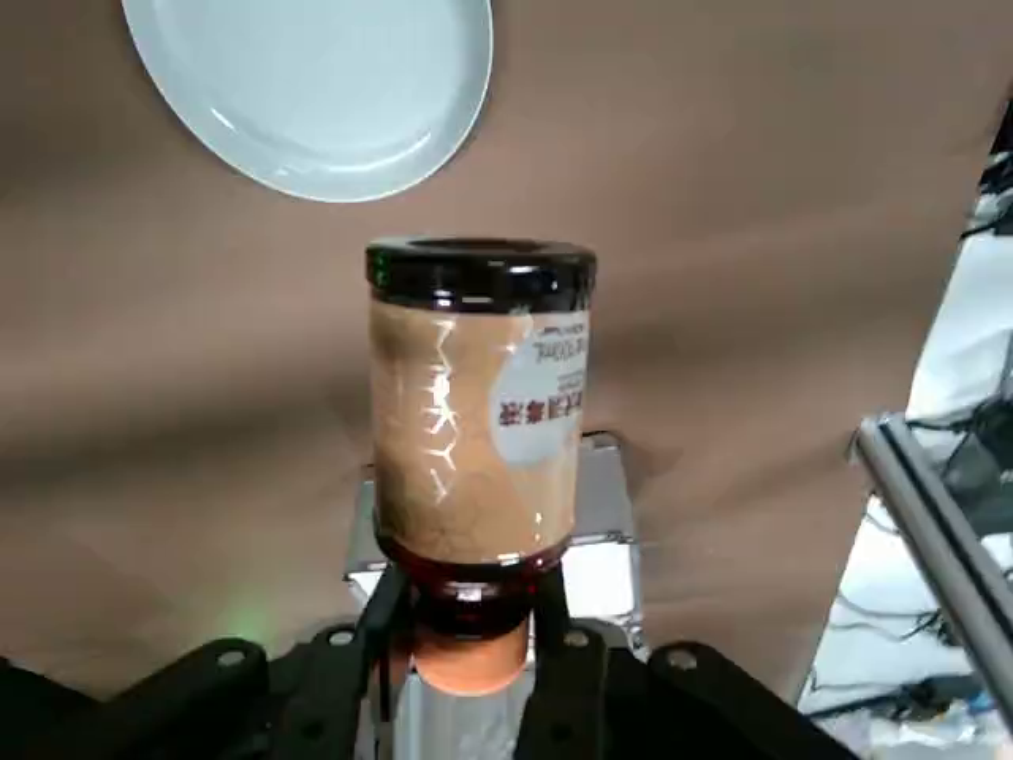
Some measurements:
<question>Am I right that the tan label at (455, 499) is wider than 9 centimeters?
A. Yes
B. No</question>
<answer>B</answer>
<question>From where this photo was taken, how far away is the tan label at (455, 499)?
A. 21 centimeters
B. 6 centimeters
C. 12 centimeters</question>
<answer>C</answer>
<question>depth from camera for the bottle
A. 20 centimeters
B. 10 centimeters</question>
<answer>B</answer>
